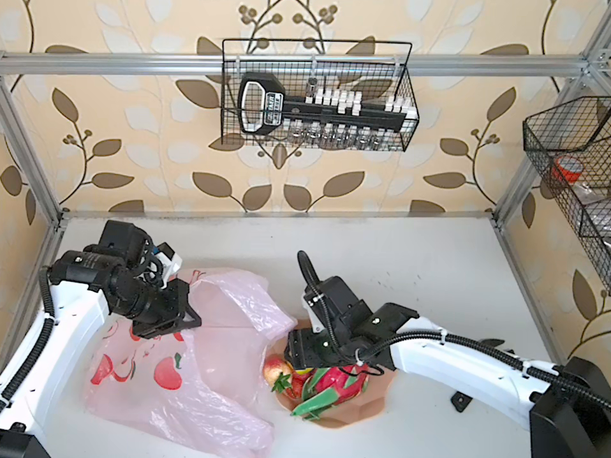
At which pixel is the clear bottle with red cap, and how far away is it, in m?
(609, 215), 0.802 m
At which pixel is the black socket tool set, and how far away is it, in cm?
(321, 115), 85.7 cm
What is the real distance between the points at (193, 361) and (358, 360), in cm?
25.9
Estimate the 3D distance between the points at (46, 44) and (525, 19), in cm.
91.6
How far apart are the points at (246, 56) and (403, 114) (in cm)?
33.1
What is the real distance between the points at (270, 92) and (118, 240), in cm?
39.5
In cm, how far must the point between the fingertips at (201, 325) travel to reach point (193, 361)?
7.1
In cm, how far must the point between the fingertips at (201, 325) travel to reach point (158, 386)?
11.9
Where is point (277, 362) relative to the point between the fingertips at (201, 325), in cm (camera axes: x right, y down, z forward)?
13.1, 7.6, 6.4
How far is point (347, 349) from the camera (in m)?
0.653
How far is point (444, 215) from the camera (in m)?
1.252
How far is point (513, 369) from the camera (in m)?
0.498
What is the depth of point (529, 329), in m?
1.025
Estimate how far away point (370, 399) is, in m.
0.879
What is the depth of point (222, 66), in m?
0.908
